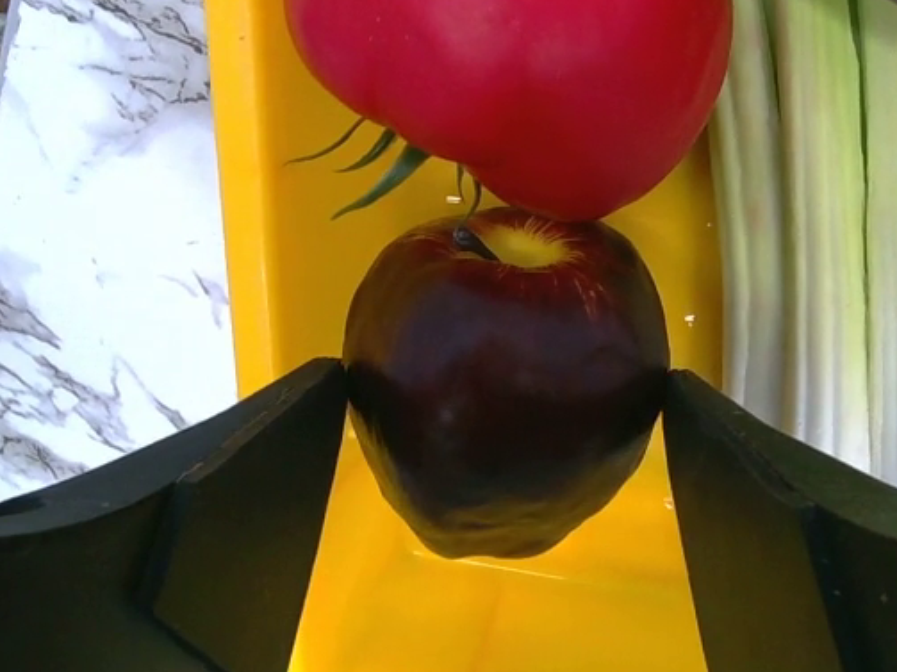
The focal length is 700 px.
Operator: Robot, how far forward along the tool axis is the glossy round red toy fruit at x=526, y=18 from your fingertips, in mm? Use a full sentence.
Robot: The axial distance from the jaws to the glossy round red toy fruit at x=526, y=18 is 17 mm.
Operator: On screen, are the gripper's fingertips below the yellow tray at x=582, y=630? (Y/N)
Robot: N.
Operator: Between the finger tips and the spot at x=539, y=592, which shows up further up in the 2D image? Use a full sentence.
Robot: In the 2D image, the finger tips appear further up.
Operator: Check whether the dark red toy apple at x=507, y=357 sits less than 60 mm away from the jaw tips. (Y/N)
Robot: Y.
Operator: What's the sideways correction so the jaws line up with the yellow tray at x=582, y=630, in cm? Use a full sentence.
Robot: I need to move sideways to line up with the yellow tray at x=582, y=630, and the move is 2.2 cm right.
